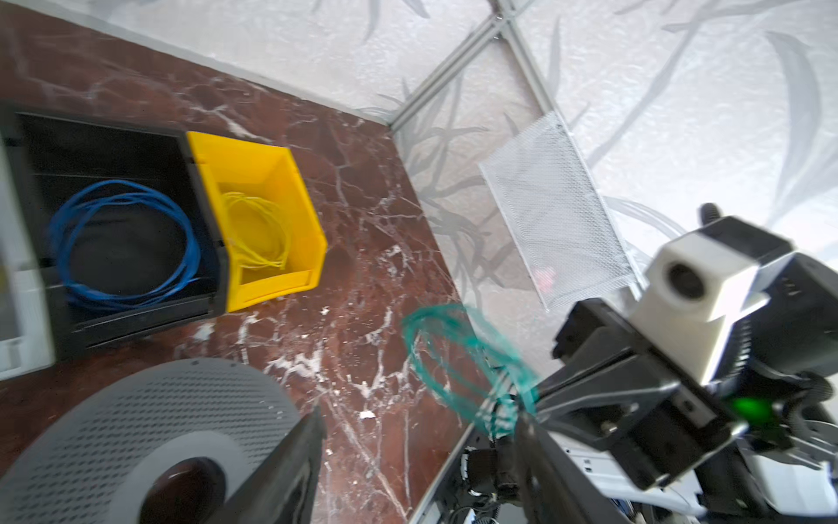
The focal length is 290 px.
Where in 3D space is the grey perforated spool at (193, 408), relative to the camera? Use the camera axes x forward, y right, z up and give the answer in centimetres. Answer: [24.4, -18.6, -11.5]
